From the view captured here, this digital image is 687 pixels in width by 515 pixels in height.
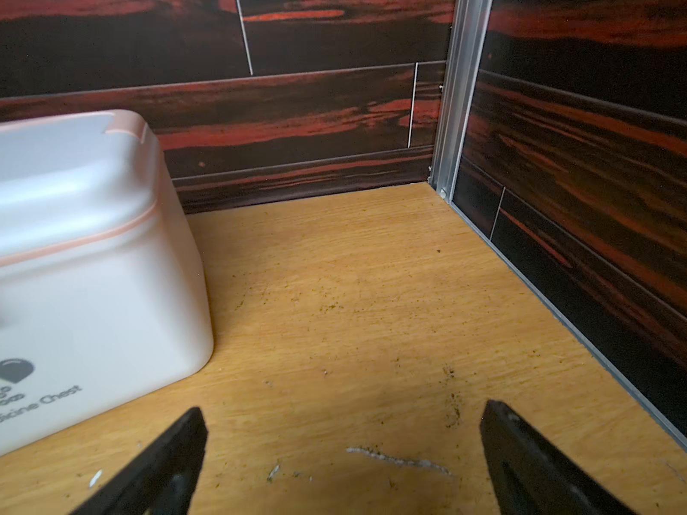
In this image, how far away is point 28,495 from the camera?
173 mm

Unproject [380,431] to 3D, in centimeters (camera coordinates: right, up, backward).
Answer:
(2.4, -10.7, -19.1)

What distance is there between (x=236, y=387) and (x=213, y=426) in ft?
0.092

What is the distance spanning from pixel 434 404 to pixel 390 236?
0.202 m

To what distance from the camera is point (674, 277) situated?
0.225 metres

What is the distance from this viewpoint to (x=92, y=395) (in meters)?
0.191

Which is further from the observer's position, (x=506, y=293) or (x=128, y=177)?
(x=506, y=293)

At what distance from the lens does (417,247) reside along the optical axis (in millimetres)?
349

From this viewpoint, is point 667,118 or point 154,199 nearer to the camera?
point 154,199

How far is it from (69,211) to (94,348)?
0.086 m

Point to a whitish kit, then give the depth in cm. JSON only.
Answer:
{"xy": [57, 268], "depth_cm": 13.9}

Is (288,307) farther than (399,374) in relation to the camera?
Yes

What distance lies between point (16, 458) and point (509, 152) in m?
0.527

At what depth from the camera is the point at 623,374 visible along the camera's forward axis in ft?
0.889

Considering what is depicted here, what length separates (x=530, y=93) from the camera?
0.326 metres

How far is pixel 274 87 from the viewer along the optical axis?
37.9 centimetres

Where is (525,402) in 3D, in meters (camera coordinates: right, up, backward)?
(0.127, -0.094, -0.203)

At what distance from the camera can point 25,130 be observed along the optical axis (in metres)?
0.183
